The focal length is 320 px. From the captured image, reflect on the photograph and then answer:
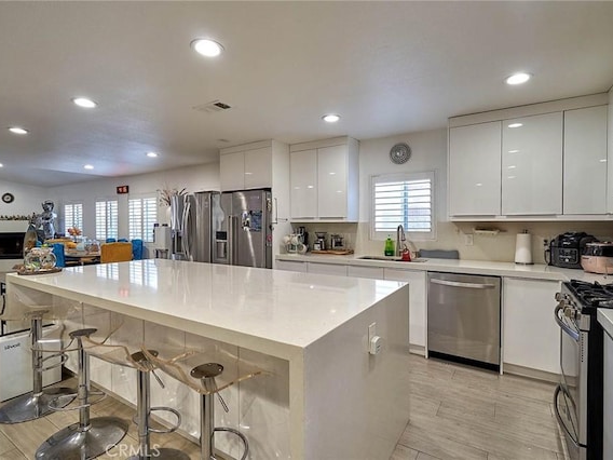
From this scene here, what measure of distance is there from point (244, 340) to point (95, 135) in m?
4.04

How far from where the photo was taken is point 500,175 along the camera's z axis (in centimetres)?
291

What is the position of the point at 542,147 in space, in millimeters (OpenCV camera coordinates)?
(2084, -728, 2717)

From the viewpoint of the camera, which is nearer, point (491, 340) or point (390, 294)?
point (390, 294)

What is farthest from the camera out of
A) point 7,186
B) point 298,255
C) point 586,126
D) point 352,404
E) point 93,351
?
point 7,186

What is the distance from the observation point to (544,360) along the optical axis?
254 centimetres

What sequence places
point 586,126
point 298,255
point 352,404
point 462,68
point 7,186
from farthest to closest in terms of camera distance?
1. point 7,186
2. point 298,255
3. point 586,126
4. point 462,68
5. point 352,404

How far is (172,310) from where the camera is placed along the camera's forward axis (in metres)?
1.38

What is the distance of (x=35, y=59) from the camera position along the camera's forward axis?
2.14m

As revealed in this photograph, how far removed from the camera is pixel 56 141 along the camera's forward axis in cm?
433

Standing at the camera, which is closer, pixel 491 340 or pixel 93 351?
pixel 93 351

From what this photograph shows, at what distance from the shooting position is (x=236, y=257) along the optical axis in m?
4.34

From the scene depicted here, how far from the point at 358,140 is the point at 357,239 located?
1.27m

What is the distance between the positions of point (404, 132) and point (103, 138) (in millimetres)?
3762

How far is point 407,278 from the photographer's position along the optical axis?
10.3ft

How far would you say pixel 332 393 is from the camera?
3.72ft

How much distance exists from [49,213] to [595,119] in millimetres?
10353

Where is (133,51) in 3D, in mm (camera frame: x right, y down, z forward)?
(-1073, -1111, 2016)

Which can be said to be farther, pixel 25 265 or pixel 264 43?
pixel 25 265

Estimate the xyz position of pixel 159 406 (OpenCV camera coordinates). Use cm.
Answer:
(-92, 111, 203)

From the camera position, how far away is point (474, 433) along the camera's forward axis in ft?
6.44

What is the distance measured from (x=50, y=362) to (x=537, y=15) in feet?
13.4

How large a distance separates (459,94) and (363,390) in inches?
95.1
